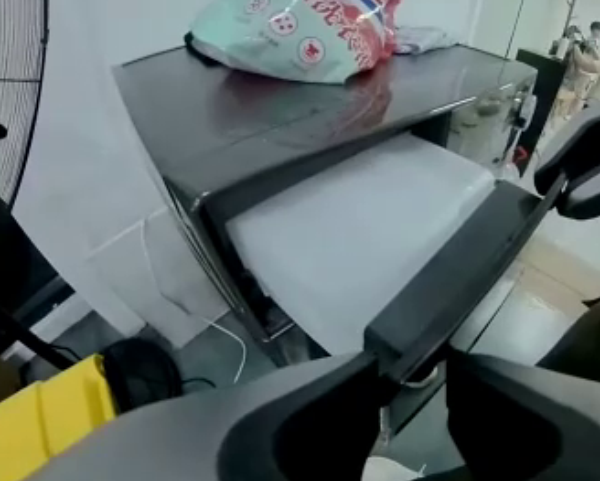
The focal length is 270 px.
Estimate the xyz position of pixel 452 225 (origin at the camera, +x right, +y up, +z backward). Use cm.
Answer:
(9.1, 0.8, -14.8)

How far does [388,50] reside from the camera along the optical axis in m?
0.310

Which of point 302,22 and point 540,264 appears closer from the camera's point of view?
point 302,22

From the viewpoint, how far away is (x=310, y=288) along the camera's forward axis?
14.8 cm

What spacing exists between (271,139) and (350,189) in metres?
0.057

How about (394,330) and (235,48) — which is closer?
(394,330)

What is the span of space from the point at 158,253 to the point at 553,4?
5.138 meters

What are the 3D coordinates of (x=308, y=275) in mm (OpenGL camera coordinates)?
(4, -19, -151)

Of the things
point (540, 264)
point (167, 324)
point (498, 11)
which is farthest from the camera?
point (498, 11)

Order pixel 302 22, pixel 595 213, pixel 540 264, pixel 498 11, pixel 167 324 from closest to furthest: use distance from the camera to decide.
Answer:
pixel 595 213 < pixel 302 22 < pixel 167 324 < pixel 540 264 < pixel 498 11

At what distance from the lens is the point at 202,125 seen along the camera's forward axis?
0.627 feet

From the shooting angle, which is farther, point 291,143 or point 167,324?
point 167,324

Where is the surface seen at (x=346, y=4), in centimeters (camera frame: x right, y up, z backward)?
(2.6, 21.9, -20.8)

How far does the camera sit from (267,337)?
0.226 metres

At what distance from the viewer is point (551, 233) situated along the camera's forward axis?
1.312 meters

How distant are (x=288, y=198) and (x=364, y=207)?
4.7cm

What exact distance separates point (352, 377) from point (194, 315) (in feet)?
3.124

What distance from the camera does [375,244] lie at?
0.488 feet

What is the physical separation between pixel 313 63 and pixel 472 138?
0.185 m

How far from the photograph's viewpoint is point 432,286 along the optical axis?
0.420 feet

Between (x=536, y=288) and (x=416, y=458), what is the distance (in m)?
1.110

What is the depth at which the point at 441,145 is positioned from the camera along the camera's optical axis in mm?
216

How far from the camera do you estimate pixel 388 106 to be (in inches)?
7.50
